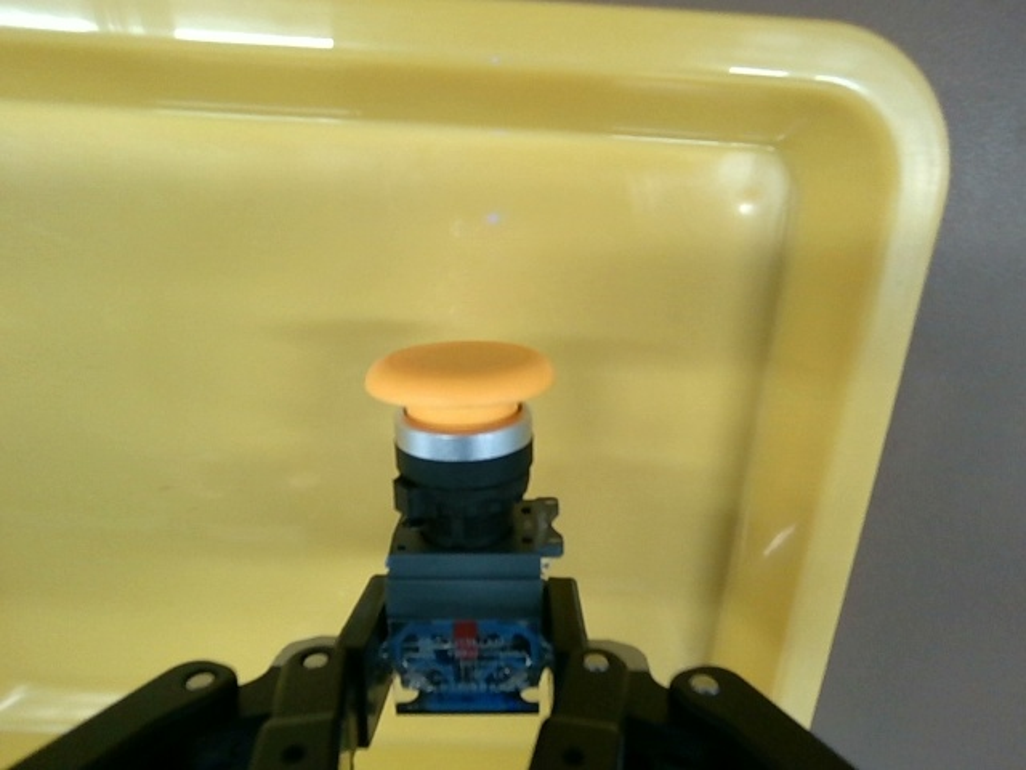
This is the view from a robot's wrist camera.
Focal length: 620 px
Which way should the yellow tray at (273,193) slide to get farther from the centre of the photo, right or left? Left.
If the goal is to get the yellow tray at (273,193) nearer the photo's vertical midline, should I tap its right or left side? Left.
